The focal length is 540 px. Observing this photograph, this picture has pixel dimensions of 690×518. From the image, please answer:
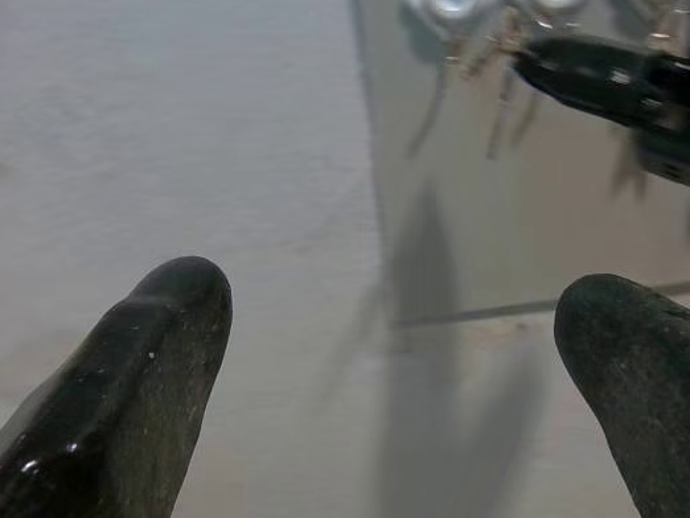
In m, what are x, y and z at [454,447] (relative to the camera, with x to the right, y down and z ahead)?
(0.079, 0.136, 0.386)

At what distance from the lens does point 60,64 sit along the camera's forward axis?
0.302 meters

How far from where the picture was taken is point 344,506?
39.9cm

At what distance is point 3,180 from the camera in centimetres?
32.1

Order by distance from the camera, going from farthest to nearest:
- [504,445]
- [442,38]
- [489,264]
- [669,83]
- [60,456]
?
[504,445] > [489,264] > [442,38] > [669,83] > [60,456]

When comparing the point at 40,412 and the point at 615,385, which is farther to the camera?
the point at 615,385

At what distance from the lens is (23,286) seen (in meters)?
0.342

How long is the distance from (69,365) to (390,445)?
34.7cm

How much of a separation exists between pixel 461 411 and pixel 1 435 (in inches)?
13.81

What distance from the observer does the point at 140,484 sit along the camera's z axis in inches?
2.60

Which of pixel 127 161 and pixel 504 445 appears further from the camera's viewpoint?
pixel 504 445

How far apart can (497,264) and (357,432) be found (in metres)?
0.154

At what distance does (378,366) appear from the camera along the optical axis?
0.366 m

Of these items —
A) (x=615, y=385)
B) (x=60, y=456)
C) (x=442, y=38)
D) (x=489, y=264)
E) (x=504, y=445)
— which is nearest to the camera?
(x=60, y=456)

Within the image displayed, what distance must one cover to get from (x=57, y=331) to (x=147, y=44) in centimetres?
19.2

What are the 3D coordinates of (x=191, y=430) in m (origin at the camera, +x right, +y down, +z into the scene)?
(-0.024, 0.027, 0.085)

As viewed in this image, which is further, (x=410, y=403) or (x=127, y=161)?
(x=410, y=403)

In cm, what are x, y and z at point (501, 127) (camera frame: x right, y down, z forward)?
(9.4, -7.9, 31.5)

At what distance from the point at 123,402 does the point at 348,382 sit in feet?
1.039

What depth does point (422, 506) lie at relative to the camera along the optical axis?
1.314ft

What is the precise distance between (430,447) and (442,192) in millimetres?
186

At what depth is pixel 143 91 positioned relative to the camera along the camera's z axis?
309 millimetres

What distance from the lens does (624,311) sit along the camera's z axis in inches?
3.14
